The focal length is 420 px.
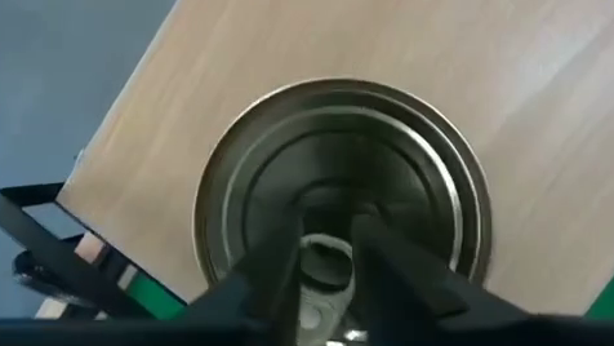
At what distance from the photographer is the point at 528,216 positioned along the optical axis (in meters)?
0.153

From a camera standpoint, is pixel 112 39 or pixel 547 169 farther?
pixel 112 39

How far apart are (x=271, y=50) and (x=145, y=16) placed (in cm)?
125.1

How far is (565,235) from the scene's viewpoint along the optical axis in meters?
0.151

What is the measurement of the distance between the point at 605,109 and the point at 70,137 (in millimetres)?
1423

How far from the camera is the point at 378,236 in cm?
9.0

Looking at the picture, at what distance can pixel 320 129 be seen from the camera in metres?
0.115

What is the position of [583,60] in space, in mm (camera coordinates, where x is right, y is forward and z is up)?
(98, 149, 40)

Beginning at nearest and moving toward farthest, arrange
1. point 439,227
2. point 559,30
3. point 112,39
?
point 439,227, point 559,30, point 112,39

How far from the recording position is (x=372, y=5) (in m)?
0.159

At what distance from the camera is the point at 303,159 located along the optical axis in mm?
116

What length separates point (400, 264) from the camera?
0.248ft

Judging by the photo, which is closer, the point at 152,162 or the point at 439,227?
the point at 439,227

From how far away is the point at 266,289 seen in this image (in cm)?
6.6

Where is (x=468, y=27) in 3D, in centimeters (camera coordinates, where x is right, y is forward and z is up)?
(6.0, 15.4, 5.3)

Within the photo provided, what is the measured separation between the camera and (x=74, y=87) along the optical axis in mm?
1276

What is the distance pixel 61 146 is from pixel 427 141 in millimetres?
1432

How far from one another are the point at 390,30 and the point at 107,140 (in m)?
0.124

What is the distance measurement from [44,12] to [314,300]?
1.534 m

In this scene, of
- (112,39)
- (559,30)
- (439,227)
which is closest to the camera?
(439,227)

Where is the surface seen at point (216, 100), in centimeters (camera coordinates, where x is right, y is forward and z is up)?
(-3.7, 16.9, 3.0)

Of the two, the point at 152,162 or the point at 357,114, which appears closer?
the point at 357,114

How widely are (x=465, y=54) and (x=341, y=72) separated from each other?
0.150 ft
